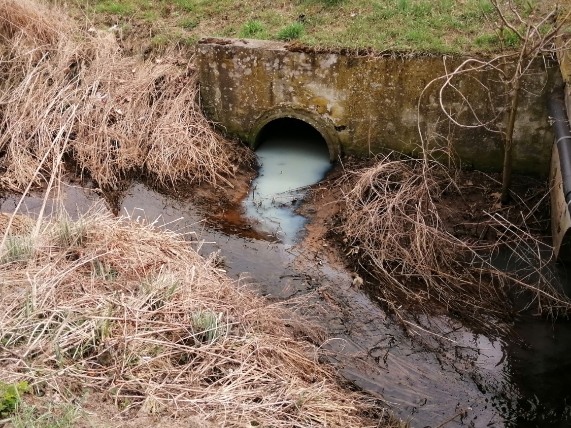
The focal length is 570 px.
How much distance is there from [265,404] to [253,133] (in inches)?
222

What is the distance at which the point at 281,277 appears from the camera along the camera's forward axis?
6.90 metres

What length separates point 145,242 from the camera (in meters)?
6.47

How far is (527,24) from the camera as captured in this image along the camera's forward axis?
622 centimetres

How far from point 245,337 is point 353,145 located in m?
4.59

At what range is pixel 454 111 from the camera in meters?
8.06

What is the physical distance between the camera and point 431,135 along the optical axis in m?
8.20

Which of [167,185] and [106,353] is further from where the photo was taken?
[167,185]

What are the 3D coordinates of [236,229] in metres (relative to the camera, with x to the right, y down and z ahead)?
(-0.67, 0.22, 7.82)

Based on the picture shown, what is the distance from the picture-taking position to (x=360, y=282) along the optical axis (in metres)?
6.83

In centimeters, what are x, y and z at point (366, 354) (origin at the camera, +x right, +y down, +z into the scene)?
(82, 142, 577)

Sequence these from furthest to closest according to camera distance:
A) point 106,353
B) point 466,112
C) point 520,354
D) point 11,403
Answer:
point 466,112
point 520,354
point 106,353
point 11,403

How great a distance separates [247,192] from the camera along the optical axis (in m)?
8.66

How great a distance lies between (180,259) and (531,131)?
5059 millimetres

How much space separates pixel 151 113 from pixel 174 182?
1277 millimetres

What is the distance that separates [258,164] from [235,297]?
154 inches

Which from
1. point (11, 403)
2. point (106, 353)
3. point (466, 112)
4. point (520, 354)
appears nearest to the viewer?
point (11, 403)

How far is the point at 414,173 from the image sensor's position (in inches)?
306

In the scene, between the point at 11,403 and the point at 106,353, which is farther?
the point at 106,353

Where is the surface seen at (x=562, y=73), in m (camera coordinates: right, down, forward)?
(3.42, -1.74, 7.04)

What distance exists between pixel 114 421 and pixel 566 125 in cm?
562

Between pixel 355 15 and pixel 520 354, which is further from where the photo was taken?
pixel 355 15

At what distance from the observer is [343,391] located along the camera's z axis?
521cm
